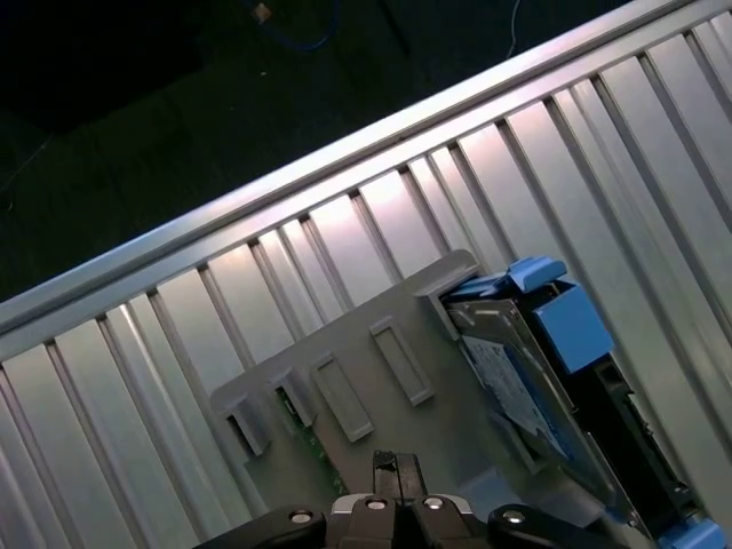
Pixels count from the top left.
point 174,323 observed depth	31.4 centimeters
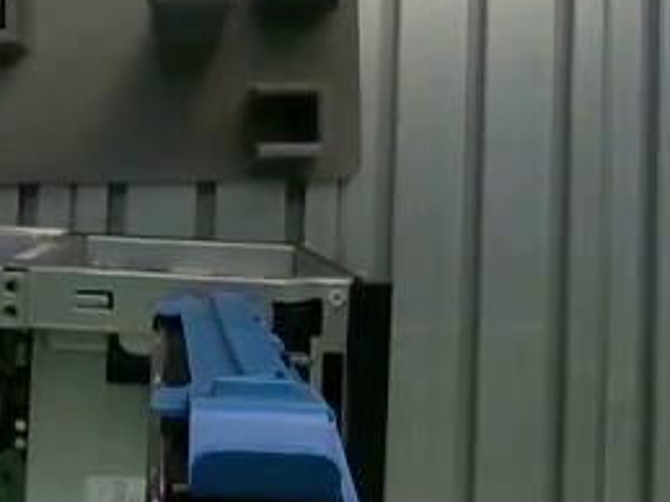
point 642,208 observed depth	48.5 centimeters
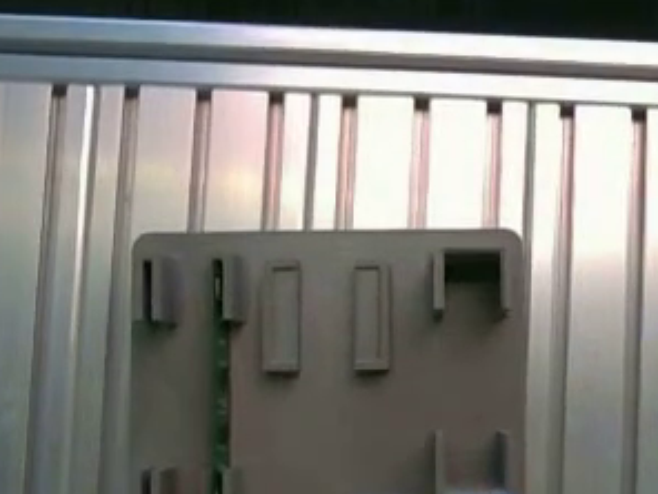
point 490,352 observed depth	45.5 centimeters
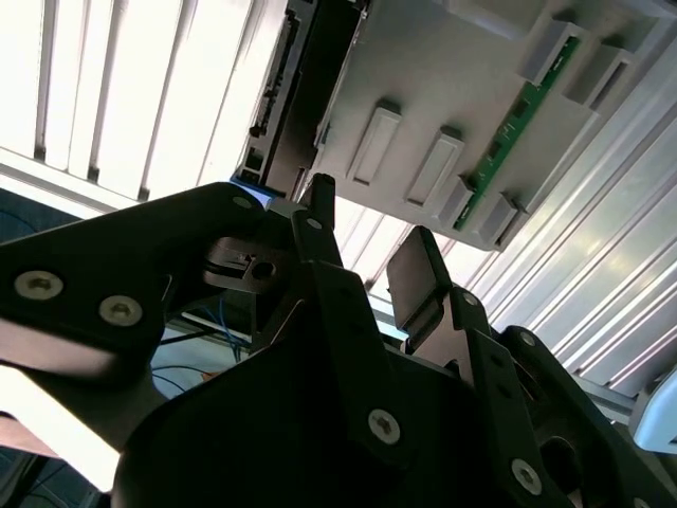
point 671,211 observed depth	31.9 centimeters
